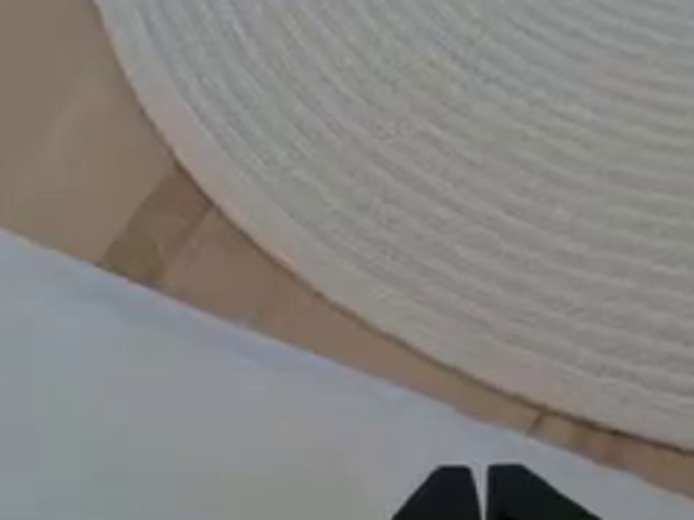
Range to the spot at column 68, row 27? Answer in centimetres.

25.3 cm

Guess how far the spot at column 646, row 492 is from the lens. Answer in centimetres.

18.0 cm

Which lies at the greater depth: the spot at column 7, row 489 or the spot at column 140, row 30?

the spot at column 140, row 30

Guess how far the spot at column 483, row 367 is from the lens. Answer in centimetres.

19.4 cm

